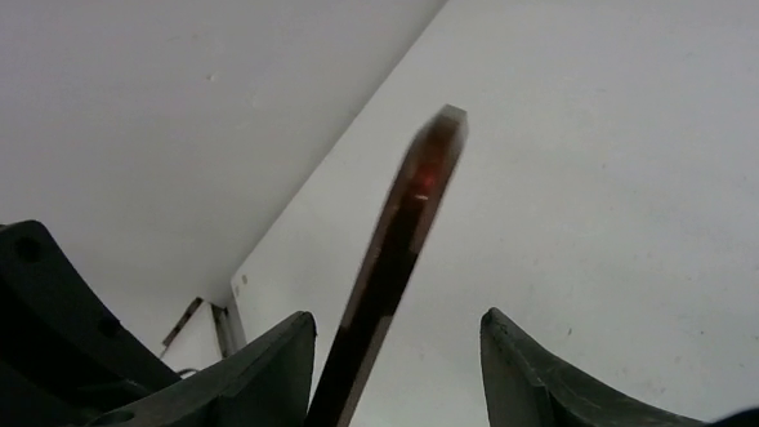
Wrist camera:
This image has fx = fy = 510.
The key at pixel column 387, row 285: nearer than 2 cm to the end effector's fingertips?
No
